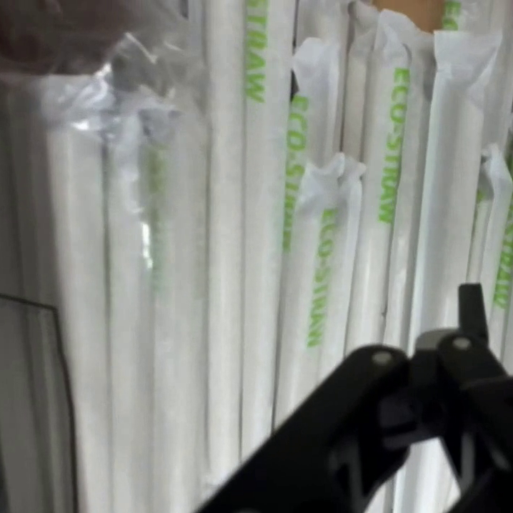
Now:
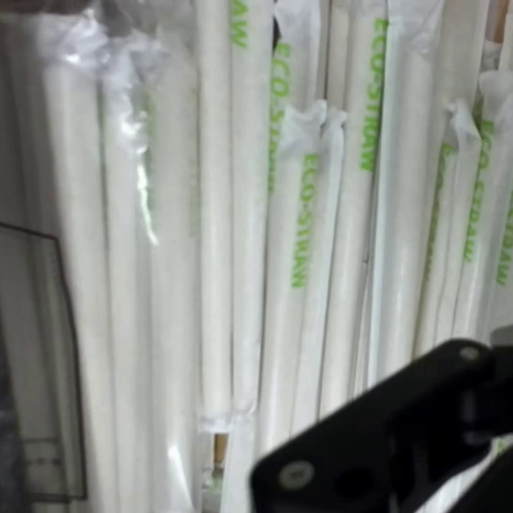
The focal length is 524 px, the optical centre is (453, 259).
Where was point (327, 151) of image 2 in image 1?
[345, 204]
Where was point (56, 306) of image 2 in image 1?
[53, 379]
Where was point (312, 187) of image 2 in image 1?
[330, 243]
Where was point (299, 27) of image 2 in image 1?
[317, 79]
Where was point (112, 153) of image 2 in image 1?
[117, 217]
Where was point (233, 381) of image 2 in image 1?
[241, 446]
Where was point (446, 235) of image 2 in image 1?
hidden
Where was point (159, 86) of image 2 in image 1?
[168, 144]
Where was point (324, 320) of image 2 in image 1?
hidden
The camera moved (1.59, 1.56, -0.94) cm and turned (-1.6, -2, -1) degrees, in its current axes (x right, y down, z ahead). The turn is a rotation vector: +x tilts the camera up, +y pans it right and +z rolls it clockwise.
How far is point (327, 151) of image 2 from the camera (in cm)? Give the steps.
Same point in image 1: (345, 204)
Lens distortion: small
With the camera's turn undone = (345, 204) rotated by (1.6, 2, 1) degrees = (365, 188)
Parallax in x = 365 - 327 = 38 px
Pixels from centre = 365 - 453 = -88 px
Depth = (focal length × move right - pixels from centre × move ahead) / parallax = (524 × 1.59 - (-88) × (-0.94)) / 38 = (833.16 - 82.72) / 38 = 750.44 / 38 = 19.7 cm
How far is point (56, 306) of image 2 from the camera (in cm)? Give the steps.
Same point in image 1: (53, 379)
Lens distortion: small
With the camera's turn undone = (53, 379) rotated by (1.6, 2, 1) degrees = (82, 354)
Parallax in y = 354 - 306 = 48 px
Pixels from centre = 354 - 259 = 95 px
Depth = (focal length × move down - pixels from centre × move ahead) / parallax = (524 × 1.56 - 95 × (-0.94)) / 48 = (817.44 - (-89.3)) / 48 = 906.74 / 48 = 18.9 cm
